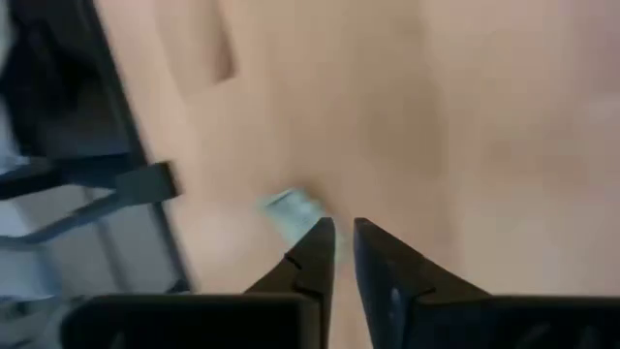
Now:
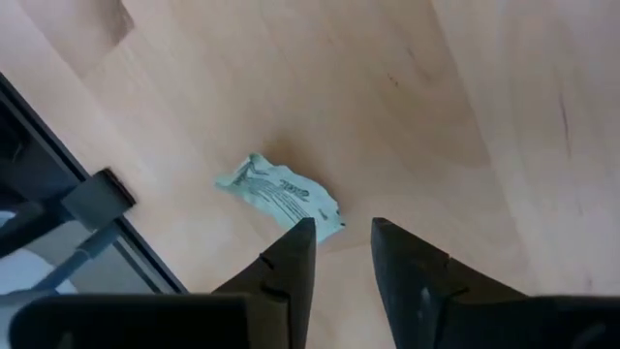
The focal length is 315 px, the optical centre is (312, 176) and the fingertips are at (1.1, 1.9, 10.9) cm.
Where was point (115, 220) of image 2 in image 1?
[155, 203]
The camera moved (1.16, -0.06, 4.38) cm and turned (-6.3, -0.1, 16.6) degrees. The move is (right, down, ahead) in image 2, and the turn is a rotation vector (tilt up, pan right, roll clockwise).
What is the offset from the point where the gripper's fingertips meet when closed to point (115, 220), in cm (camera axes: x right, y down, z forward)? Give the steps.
In image 1: (155, 203)
Lens distortion: small
With the camera's turn undone = (155, 203) rotated by (6.3, 0.1, -16.6) degrees = (167, 212)
Shift in x = 167 - 115 = 52 px
Pixels from centre = 167 - 312 = -145 px
Depth = (focal length · move right - pixels from centre · move ahead) / shift = (315 · 1.16 - (-145) · 4.38) / 52 = (365.4 - (-635.1)) / 52 = 1000.5 / 52 = 19.2 cm
Right of the camera = (x - centre x) · depth / focal length = (115 - 312) · 19.2 / 315 = -12.0 cm
Down from the camera = (y - centre y) · depth / focal length = (220 - 176) · 19.2 / 315 = 2.7 cm
From the fingertips = (right, down, depth) - fingertips = (-12.0, 2.7, 19.2) - (1.1, 1.9, 10.9) = (-13.1, 0.8, 8.3) cm
Between the fingers? no
